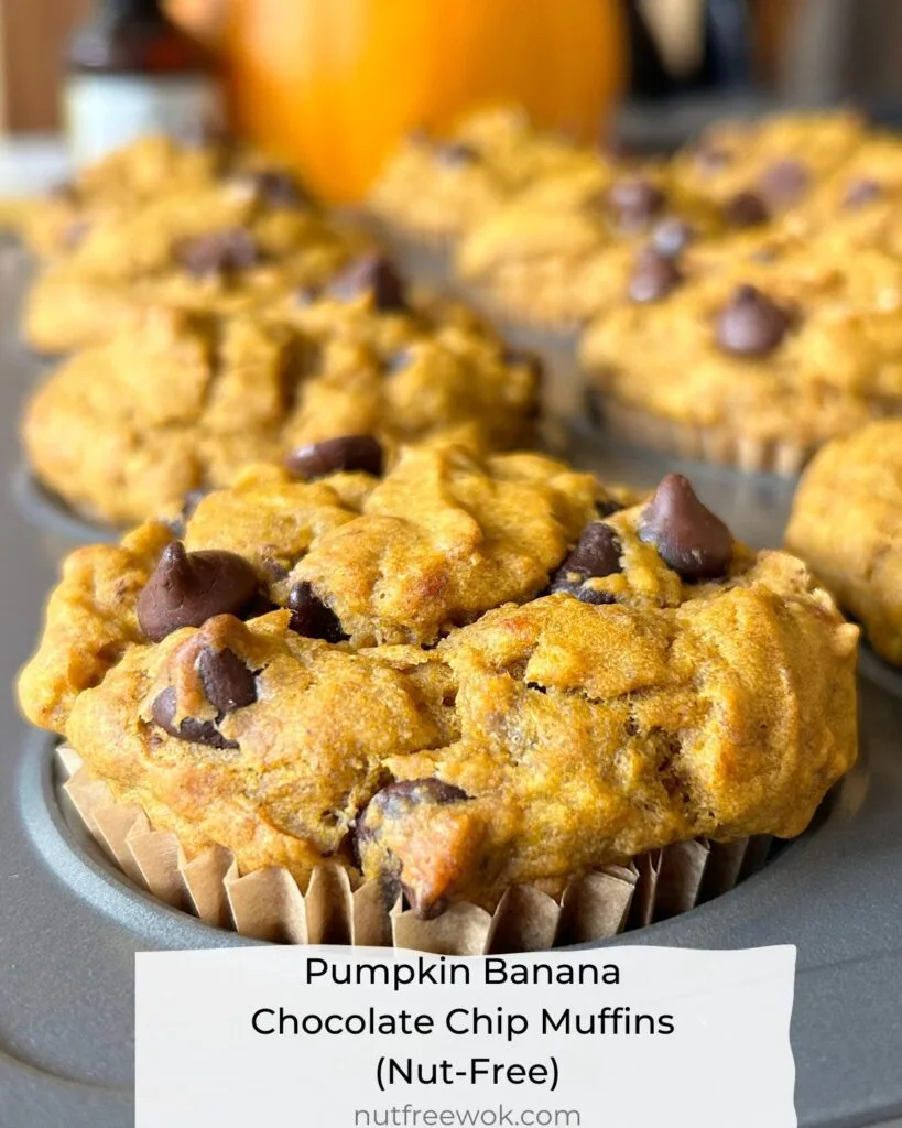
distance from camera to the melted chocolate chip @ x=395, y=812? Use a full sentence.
Measured from the camera, the melted chocolate chip @ x=395, y=812 is 19.0 cm away.
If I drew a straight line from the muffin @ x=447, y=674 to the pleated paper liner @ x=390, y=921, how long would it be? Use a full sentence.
Between the muffin @ x=447, y=674 and the pleated paper liner @ x=390, y=921, the distance is 2.5 cm.
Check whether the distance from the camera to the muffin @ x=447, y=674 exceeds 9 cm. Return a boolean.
true
